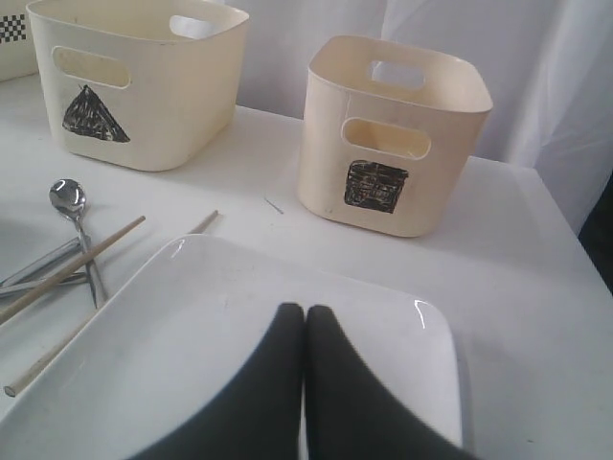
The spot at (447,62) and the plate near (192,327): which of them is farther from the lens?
Probably the spot at (447,62).

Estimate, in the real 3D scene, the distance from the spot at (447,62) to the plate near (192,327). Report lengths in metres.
They're about 0.446m apart.

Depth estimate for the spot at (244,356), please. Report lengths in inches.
I'd estimate 12.7in.

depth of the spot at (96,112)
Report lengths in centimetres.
Around 48.8cm.

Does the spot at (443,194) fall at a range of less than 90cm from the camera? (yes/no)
Yes

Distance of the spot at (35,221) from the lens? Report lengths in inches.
16.7in, roughly.

